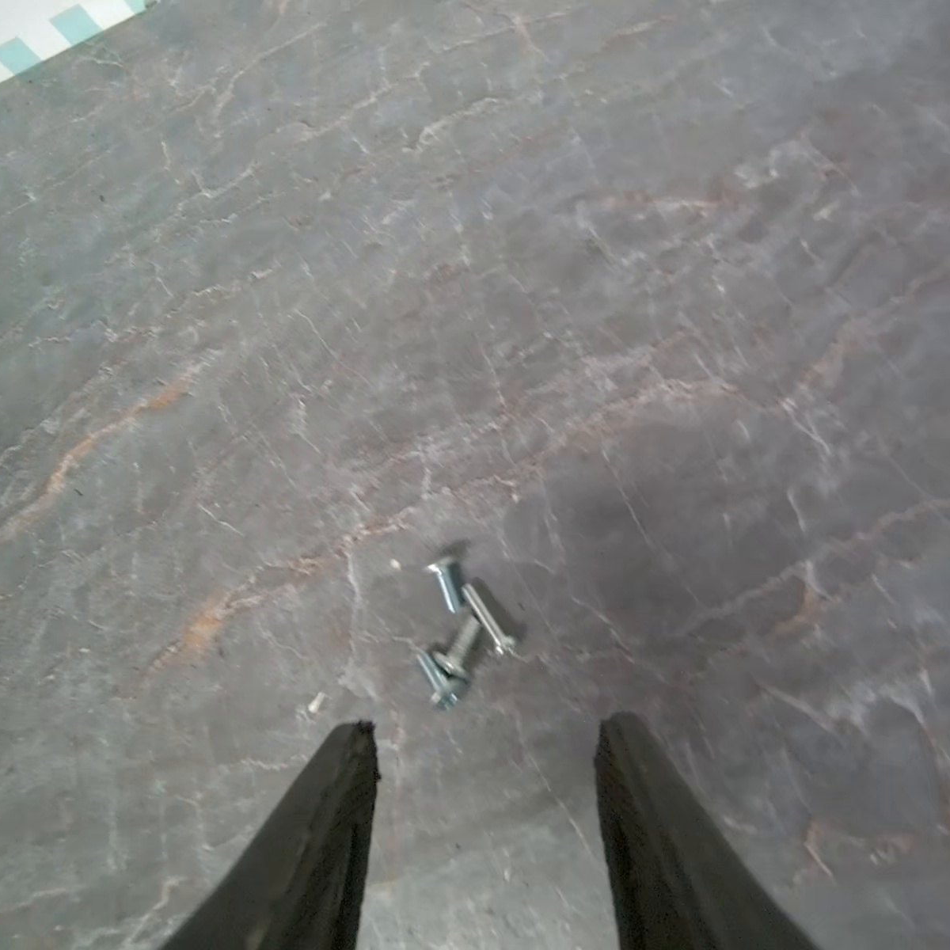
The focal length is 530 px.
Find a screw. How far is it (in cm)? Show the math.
Position in the image: (504, 644)
Edges: (462, 588), (510, 654)
Size in the image = sqrt((510 - 462)^2 + (654 - 588)^2) = 82 px
True size ≈ 2.3 cm
Depth = focal length * true size / size in the image = 530 * 2.3 / 82 = 14.9 cm
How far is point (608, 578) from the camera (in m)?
0.156
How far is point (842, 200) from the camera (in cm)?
17.0
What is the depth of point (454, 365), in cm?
19.5
